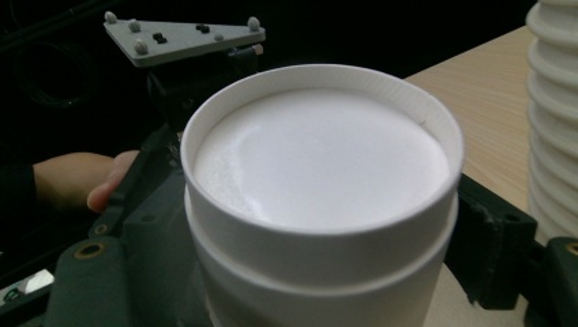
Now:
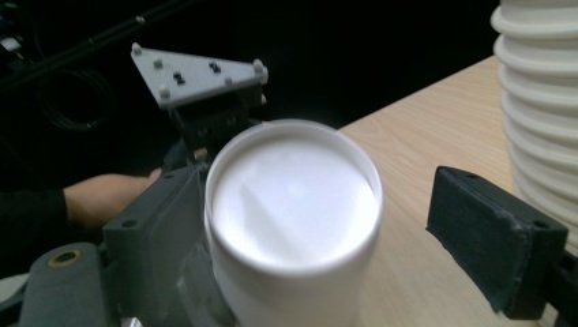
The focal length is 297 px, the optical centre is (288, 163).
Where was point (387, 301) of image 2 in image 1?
hidden
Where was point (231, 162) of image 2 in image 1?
moved
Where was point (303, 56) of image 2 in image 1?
[297, 38]
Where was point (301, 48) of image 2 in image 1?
[295, 29]
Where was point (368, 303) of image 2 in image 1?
hidden
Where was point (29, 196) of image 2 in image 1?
out of view
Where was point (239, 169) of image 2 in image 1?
moved
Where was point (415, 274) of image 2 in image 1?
hidden
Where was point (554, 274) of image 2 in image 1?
on the gripper
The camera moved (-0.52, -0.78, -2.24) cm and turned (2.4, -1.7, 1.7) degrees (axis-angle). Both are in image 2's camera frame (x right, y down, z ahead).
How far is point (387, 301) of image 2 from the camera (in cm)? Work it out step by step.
Same point in image 1: hidden, so can't triangulate
Depth ≈ 21.7 cm
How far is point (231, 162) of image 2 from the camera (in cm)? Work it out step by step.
Same point in image 1: it moved, so can't triangulate
Depth ≈ 12.4 cm
